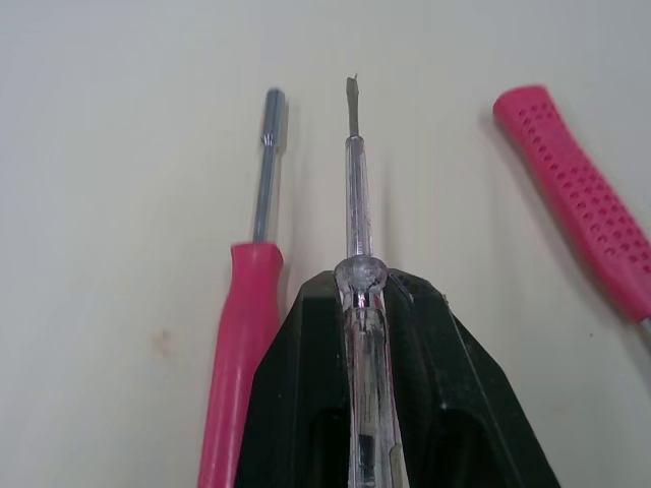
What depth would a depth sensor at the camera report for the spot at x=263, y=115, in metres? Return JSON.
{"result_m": 0.190}
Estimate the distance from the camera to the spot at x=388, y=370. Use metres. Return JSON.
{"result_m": 0.087}
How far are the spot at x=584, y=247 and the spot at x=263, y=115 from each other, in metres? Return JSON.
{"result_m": 0.144}
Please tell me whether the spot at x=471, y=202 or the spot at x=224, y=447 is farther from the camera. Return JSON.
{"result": "spot at x=471, y=202"}
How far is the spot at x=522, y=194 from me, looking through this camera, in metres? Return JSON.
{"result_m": 0.166}
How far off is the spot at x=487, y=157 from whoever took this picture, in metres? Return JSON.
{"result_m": 0.177}
